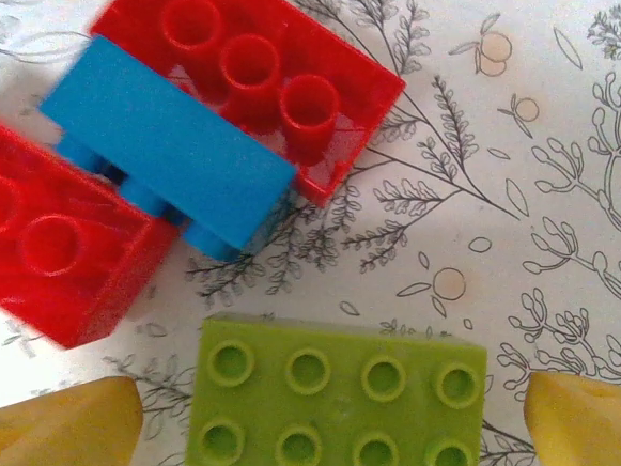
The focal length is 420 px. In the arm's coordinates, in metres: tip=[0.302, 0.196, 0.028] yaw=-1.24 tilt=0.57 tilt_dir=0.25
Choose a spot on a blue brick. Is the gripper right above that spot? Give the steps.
Blue brick: pixel (184, 158)
Spot straight below the gripper: (334, 397)
Offset right in the picture ≈ -0.029 m
Offset up in the picture ≈ 0.049 m
Picture right, in the arm's axes = (cos(yaw), sin(yaw)) = (cos(-1.24), sin(-1.24)) = (0.325, -0.946)
Picture up, in the arm's axes = (-sin(yaw), cos(yaw)) = (0.946, 0.325)
Move = offset right · picture right + offset up · picture up = -0.029 · (0.325, -0.946) + 0.049 · (0.946, 0.325) = (0.037, 0.043) m
Goal = tip + move = (0.302, 0.196) + (0.037, 0.043) = (0.339, 0.239) m
Distance to move = √(0.037² + 0.043²) = 0.057 m
Lined up (within 0.02 m)? 0.057 ≥ 0.02, so no
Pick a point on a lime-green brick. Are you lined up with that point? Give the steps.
Lime-green brick: pixel (298, 399)
Spot straight below the gripper: (334, 397)
Offset right in the picture ≈ -0.007 m
Offset up in the picture ≈ 0.000 m
Picture right, in the arm's axes = (cos(yaw), sin(yaw)) = (cos(-1.24), sin(-1.24)) = (0.325, -0.946)
Picture up, in the arm's axes = (-sin(yaw), cos(yaw)) = (0.946, 0.325)
Move = offset right · picture right + offset up · picture up = -0.007 · (0.325, -0.946) + 0.000 · (0.946, 0.325) = (-0.002, 0.007) m
Goal = tip + move = (0.302, 0.196) + (-0.002, 0.007) = (0.300, 0.203) m
Distance to move = √((-0.002)² + 0.007²) = 0.007 m
Lined up (within 0.02 m)? 0.007 < 0.02, so yes
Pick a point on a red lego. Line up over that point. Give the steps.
Red lego: pixel (73, 253)
Spot straight below the gripper: (334, 397)
Offset right in the picture ≈ -0.055 m
Offset up in the picture ≈ 0.033 m
Picture right, in the arm's axes = (cos(yaw), sin(yaw)) = (cos(-1.24), sin(-1.24)) = (0.325, -0.946)
Picture up, in the arm's axes = (-sin(yaw), cos(yaw)) = (0.946, 0.325)
Move = offset right · picture right + offset up · picture up = -0.055 · (0.325, -0.946) + 0.033 · (0.946, 0.325) = (0.013, 0.063) m
Goal = tip + move = (0.302, 0.196) + (0.013, 0.063) = (0.315, 0.259) m
Distance to move = √(0.013² + 0.063²) = 0.064 m
Already lined up (within 0.02 m)? 0.064 ≥ 0.02, so no
